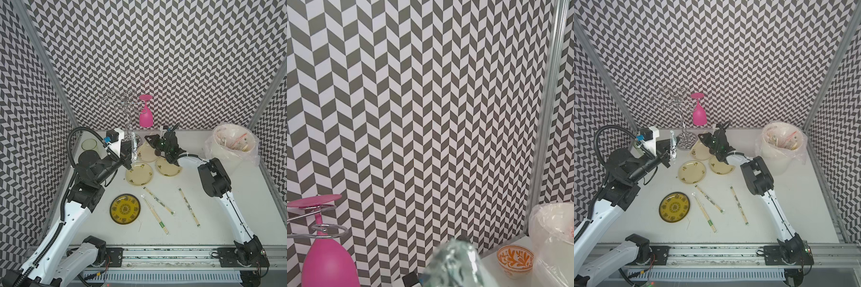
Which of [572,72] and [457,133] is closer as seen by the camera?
[457,133]

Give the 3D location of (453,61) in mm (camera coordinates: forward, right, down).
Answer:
(585, 58, -163)

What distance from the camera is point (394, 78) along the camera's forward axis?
52.6 cm

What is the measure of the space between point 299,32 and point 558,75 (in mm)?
652

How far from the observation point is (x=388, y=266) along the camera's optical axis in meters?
0.58

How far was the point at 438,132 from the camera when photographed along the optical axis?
596 mm

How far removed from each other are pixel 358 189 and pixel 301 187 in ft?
0.32

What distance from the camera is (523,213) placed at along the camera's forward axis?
32.69 inches

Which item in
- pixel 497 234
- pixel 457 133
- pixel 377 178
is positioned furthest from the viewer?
pixel 497 234

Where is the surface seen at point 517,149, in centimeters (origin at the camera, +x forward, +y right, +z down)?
(75.1, 27.2, 2.0)

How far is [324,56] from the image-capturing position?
0.46 metres

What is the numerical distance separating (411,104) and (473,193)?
0.29 meters

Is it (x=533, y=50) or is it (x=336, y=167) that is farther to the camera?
(x=533, y=50)

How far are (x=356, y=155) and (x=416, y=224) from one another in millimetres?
216

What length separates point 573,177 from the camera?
2.348 ft

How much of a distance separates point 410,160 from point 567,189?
1.665 feet

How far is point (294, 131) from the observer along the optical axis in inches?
17.97

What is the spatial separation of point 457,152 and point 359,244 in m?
0.30

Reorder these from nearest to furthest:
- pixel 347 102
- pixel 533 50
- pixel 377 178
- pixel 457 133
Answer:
1. pixel 347 102
2. pixel 377 178
3. pixel 457 133
4. pixel 533 50

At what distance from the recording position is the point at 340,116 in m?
0.49

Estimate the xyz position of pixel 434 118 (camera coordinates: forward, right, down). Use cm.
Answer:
(58.4, 1.6, -4.8)

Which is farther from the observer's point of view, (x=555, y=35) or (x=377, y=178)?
(x=555, y=35)

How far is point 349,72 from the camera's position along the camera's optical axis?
1.589 feet
